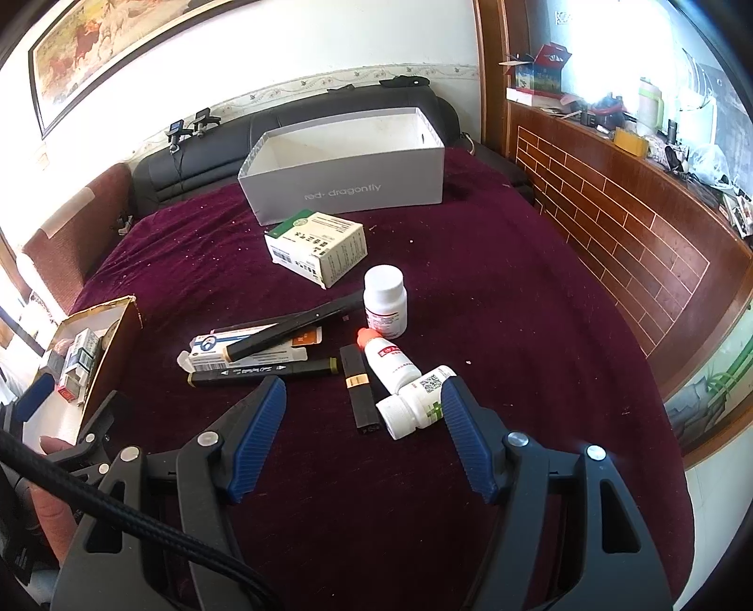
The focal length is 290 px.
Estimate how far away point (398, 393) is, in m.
0.197
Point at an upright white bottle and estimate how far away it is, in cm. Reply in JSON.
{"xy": [386, 301], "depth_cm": 22.3}
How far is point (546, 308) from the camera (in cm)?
24.8
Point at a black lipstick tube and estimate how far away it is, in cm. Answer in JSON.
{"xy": [360, 390], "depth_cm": 20.6}
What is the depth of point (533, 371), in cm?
20.8
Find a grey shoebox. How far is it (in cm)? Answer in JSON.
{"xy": [348, 184], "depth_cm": 36.9}
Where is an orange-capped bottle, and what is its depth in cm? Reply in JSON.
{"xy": [391, 357], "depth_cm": 21.0}
